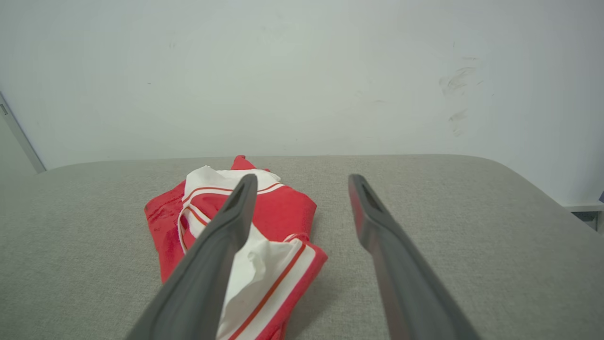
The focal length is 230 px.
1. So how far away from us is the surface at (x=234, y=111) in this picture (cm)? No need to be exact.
Roughly 67 cm from the viewpoint.
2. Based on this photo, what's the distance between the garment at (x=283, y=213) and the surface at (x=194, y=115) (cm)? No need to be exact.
Looks like 56 cm.
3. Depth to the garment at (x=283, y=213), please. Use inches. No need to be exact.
Roughly 10 in.
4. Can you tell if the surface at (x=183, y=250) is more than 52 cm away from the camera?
no
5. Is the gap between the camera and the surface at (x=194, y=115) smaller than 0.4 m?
no
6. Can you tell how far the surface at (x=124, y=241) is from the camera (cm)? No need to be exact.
Maybe 29 cm.
